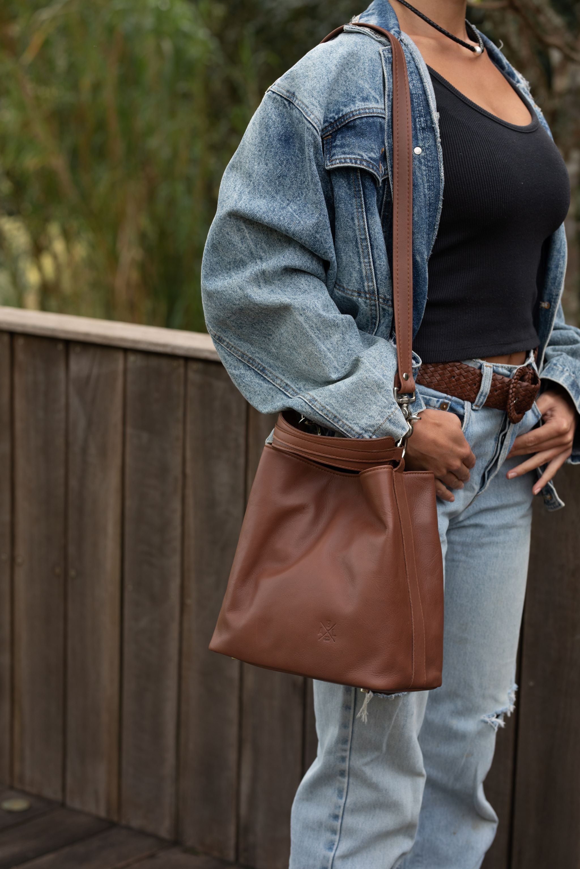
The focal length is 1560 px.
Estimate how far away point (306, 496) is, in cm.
175.4
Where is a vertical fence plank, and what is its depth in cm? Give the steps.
Location: (204, 608)
Edges: (207, 852), (214, 365)
Size in pixels = √((214 - 207)² + (852 - 365)²) = 487 px
Physical size ≈ 77.4 cm
Distance from the camera = focal length · physical size / size in pixels = 1560 · 77.4 / 487 = 247.9 cm
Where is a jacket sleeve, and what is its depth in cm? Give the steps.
Location: (290, 287)
Edges: (264, 96), (332, 427)
Size in pixels = √((332 - 264)² + (427 - 96)²) = 338 px
Physical size ≈ 38.3 cm
Distance from the camera = focal length · physical size / size in pixels = 1560 · 38.3 / 338 = 176.8 cm
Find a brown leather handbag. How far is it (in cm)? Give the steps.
Location: (345, 530)
Edges: (324, 676), (397, 45)
Size in pixels = √((397 - 324)² + (676 - 45)²) = 635 px
Physical size ≈ 70.6 cm
Distance from the camera = focal length · physical size / size in pixels = 1560 · 70.6 / 635 = 173.4 cm
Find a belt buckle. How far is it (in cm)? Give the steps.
Location: (522, 393)
Edges: (513, 422), (530, 365)
Size in pixels = √((530 - 513)² + (422 - 365)²) = 59 px
Physical size ≈ 7.2 cm
Distance from the camera = focal length · physical size / size in pixels = 1560 · 7.2 / 59 = 190.4 cm
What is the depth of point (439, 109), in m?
1.81
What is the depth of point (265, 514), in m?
1.75
